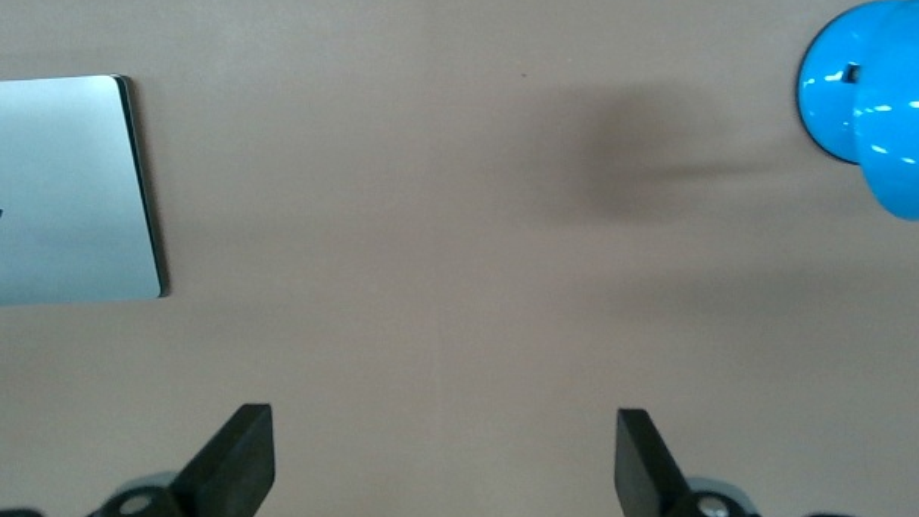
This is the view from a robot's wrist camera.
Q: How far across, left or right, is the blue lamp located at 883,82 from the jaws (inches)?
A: Right by 8.3 in.
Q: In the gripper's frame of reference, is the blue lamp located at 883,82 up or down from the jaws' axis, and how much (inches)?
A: Up by 4.2 in.
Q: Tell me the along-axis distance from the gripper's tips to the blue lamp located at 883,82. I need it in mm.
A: Approximately 139 mm.
